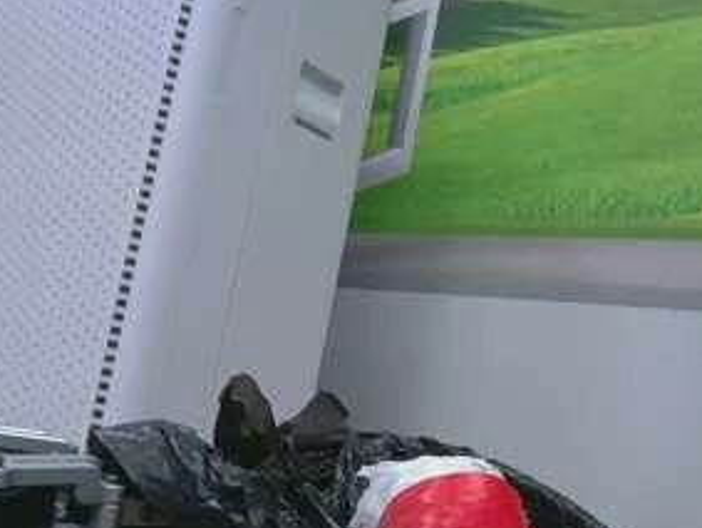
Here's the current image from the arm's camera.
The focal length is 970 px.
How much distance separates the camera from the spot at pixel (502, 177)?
approx. 135.4 centimetres

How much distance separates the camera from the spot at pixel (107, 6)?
approx. 110.8 centimetres

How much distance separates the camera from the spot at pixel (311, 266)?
approx. 113.9 centimetres

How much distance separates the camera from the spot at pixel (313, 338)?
approx. 114.7 centimetres

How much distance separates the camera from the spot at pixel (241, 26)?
approx. 104.4 centimetres

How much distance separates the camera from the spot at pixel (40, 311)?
approx. 105.0 centimetres

